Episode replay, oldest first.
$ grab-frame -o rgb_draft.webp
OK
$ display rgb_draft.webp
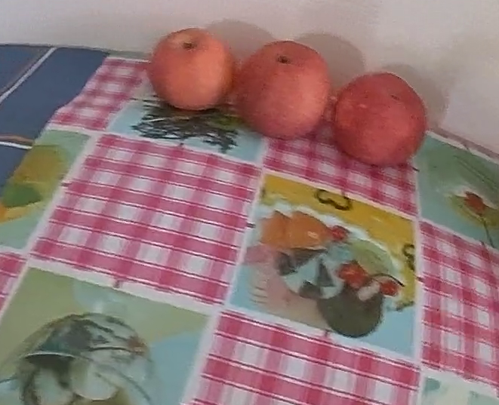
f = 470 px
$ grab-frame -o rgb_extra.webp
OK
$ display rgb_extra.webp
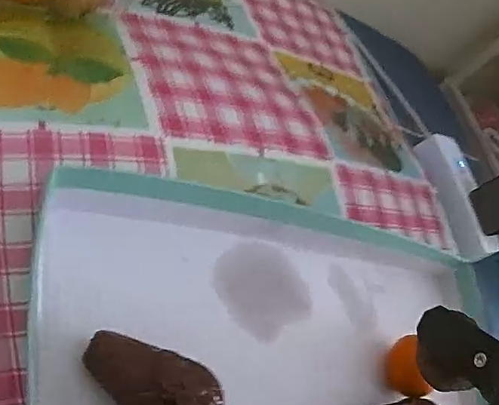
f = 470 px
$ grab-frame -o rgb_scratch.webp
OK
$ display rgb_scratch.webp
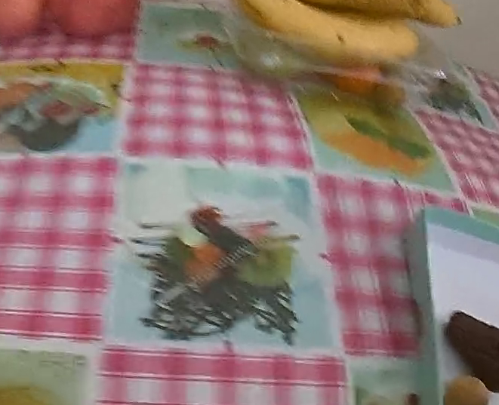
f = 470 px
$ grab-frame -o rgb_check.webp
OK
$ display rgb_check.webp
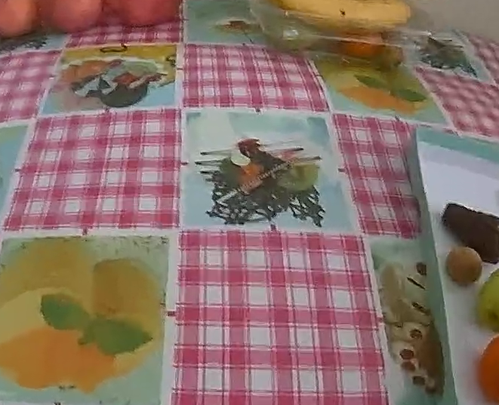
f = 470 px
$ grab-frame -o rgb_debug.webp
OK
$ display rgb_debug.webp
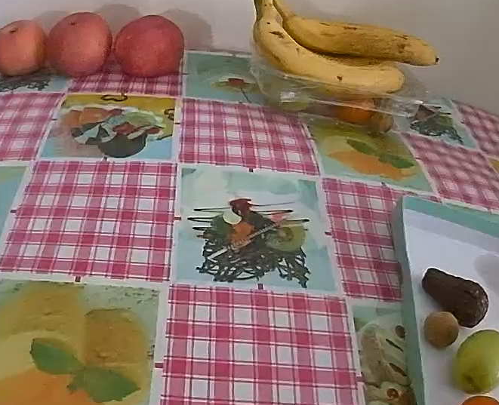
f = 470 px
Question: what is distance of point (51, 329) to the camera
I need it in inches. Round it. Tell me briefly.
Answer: From the lens, point (51, 329) is about 10 inches away.

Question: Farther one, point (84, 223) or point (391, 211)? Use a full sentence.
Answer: Measured from the camera, the farther of point (84, 223) and point (391, 211) is point (391, 211).

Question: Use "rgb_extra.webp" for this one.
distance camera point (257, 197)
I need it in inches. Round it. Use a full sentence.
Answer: Relative to the camera, point (257, 197) sits at a depth of 8 inches.

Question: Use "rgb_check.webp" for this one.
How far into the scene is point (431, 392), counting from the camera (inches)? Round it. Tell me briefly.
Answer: The range from the camera to point (431, 392) is 9 inches.

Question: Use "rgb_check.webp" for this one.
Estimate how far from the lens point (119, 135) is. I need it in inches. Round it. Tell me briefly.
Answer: The z-distance from the camera to point (119, 135) is 14 inches.

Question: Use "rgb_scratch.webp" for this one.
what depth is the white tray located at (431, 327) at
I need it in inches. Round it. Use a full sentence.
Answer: The camera is separated from the white tray located at (431, 327) by 9 inches.

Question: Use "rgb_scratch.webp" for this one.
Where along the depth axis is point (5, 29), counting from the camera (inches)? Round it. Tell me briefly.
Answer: The camera depth at point (5, 29) is 14 inches.

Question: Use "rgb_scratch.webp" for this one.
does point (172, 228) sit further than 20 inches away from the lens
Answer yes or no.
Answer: no

